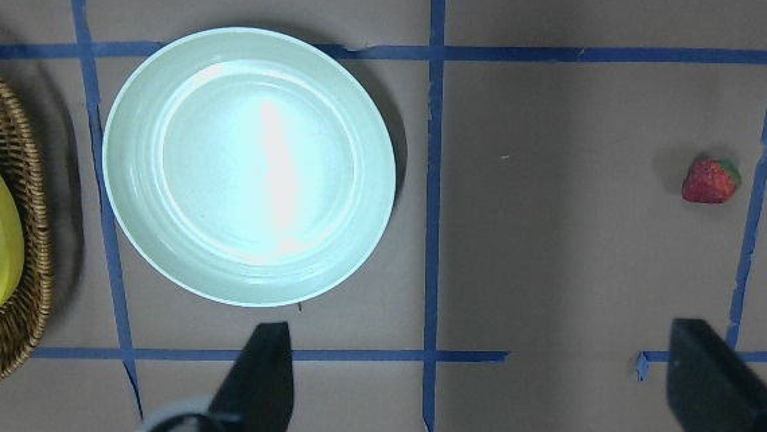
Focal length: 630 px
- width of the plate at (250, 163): 0.198 m
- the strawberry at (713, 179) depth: 0.431 m
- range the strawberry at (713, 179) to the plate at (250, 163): 0.322 m
